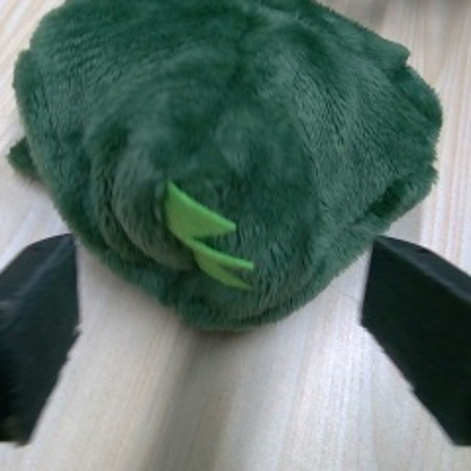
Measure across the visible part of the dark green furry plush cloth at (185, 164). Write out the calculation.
True size ≈ 16.6 cm
Edges: (14, 164), (430, 164)
Size in pixels = 430 - 14 = 416 px
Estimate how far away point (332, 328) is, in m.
0.167
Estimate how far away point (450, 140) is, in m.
0.216
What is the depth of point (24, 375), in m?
0.070
